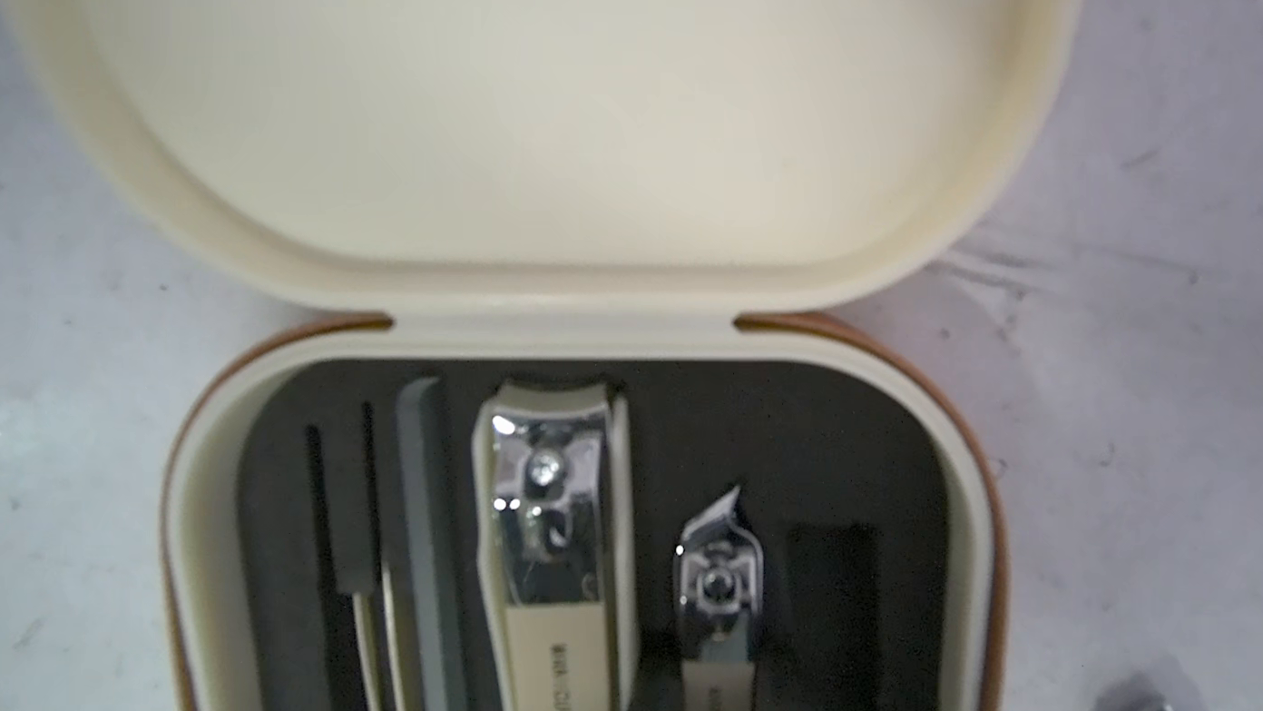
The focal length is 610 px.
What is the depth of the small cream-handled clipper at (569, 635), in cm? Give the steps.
Physical span ≈ 1.9 cm
Endpoints: (492, 639), (631, 633)
Apparent span = √((631 − 492)² + (639 − 633)²) = 139 px
Distance = focal length × physical span ÷ apparent span = 610 × 1.9 ÷ 139 = 8.3 cm
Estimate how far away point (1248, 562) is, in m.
0.097
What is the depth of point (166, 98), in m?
0.067
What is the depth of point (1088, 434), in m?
0.094
